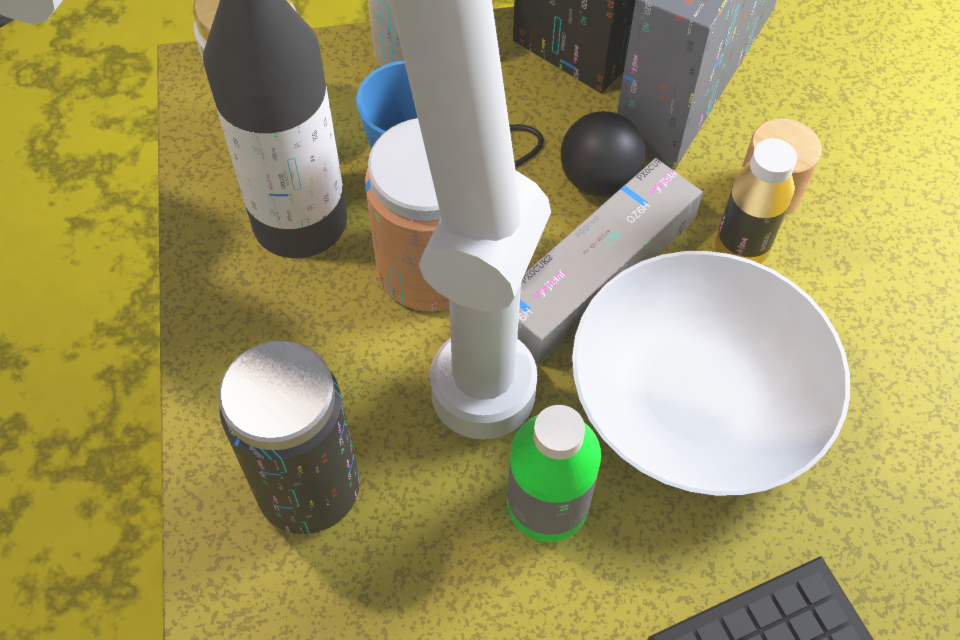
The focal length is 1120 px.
Q1. How much distance separates the camera from the bowl at [711, 373]? Report lengths in centimeters. No need to be exact.
A1. Around 82 centimeters

Q2. How far does the bowl at [711, 373] sit from the bottle at [552, 474]? Report lengths in centimeters. No need to be exact.
A2. Around 20 centimeters

Q3. Who is nearer to the camera, the jar at [290, 435] or point [211, 0]?
A3. The jar at [290, 435]

Q4. So how far away from us is the bottle at [552, 474] in this picture? Report lengths in centimeters. No need to be exact.
A4. Around 68 centimeters

Q5. distance from camera to point [577, 276]? Report lengths in centimeters. No need to be exact.
A5. Around 82 centimeters

Q6. Next: depth of point [22, 558] minus depth of point [813, 606]. Report lengths in centimeters. No need to be exact.
A6. Around 75 centimeters

